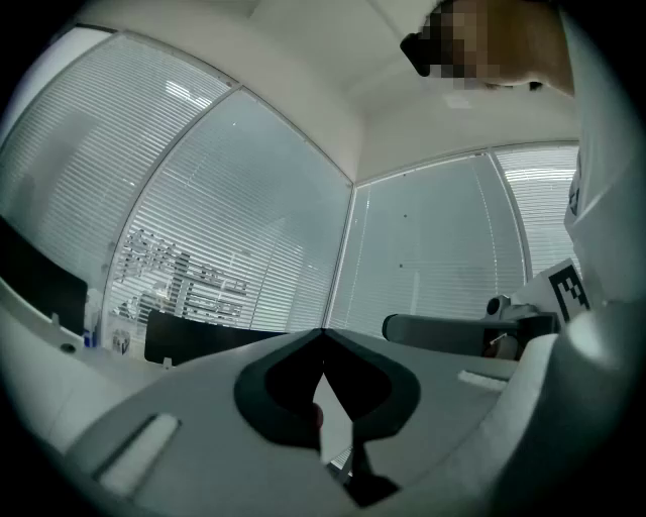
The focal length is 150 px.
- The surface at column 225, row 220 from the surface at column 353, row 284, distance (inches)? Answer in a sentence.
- The surface at column 225, row 220 and the surface at column 353, row 284 sit about 33.9 inches from each other.
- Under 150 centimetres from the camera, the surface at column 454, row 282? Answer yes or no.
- Yes
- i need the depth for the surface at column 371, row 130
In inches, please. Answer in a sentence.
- The surface at column 371, row 130 is at a depth of 57.1 inches.
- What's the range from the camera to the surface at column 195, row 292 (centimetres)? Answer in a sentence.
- The range from the camera to the surface at column 195, row 292 is 52.3 centimetres.
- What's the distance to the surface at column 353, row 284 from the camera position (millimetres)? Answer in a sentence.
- From the lens, the surface at column 353, row 284 is about 1040 millimetres away.
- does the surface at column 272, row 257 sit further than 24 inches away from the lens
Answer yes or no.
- Yes
